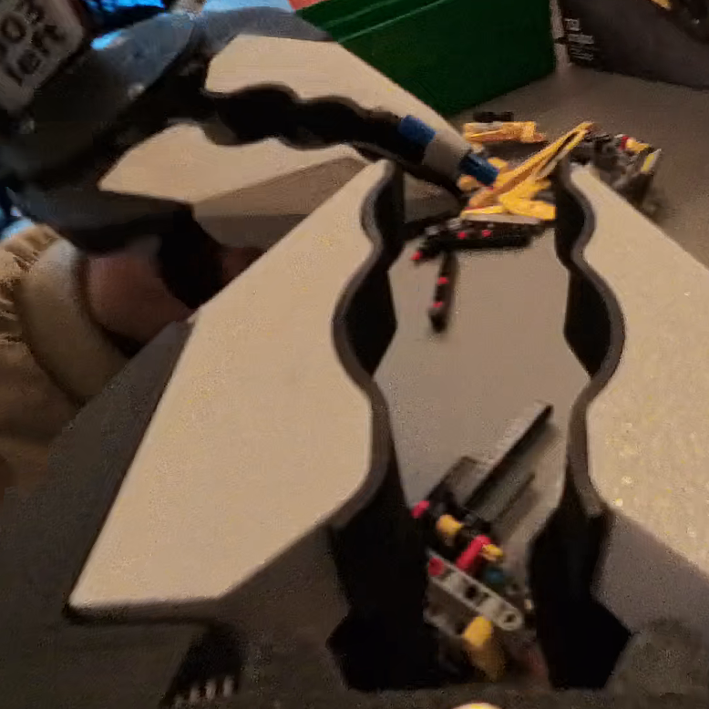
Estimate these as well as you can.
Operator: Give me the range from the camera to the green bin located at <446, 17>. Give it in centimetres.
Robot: 57.9
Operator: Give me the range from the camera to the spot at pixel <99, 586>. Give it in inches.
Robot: 2.9
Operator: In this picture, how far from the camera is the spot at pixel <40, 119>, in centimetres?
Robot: 24.3
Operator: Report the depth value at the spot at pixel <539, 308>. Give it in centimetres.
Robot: 38.1
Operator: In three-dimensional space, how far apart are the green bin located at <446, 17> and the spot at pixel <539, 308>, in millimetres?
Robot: 327
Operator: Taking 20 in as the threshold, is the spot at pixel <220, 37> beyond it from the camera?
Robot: Nope.
